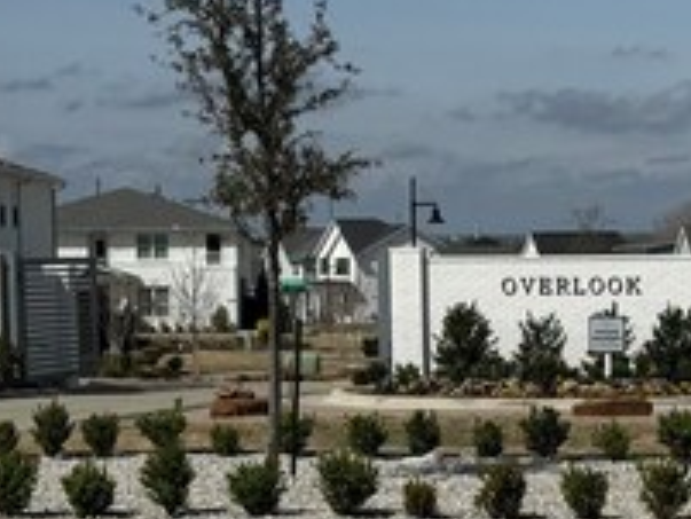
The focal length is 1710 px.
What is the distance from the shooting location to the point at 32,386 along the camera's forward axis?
109 ft

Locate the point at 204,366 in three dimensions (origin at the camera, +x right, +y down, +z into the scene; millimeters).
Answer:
(-3628, 2770, 44573)

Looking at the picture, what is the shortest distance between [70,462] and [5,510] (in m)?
3.96

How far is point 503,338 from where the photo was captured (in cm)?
3347

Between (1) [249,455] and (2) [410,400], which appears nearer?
(1) [249,455]

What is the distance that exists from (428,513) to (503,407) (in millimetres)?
13364

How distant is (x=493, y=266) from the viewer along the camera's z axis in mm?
33804

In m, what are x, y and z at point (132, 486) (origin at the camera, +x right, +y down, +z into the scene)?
(-1.80, 1.93, 14.62)

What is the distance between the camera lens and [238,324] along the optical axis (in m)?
69.8

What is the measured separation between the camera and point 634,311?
109ft

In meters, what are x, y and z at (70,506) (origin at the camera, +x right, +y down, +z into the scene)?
(-2.11, 1.91, 13.27)

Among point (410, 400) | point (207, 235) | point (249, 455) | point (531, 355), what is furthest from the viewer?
point (207, 235)

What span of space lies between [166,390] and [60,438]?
16188 mm

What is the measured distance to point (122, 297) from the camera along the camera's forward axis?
52.7m

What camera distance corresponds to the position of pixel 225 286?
7525cm

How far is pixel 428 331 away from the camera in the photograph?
3356 centimetres

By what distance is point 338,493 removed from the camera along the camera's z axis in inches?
483

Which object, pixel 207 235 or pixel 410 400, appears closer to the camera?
pixel 410 400

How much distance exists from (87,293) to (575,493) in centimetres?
2694

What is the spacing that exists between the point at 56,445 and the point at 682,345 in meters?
17.0

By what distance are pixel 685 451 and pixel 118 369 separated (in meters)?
24.1

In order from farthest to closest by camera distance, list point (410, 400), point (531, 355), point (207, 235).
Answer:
1. point (207, 235)
2. point (531, 355)
3. point (410, 400)
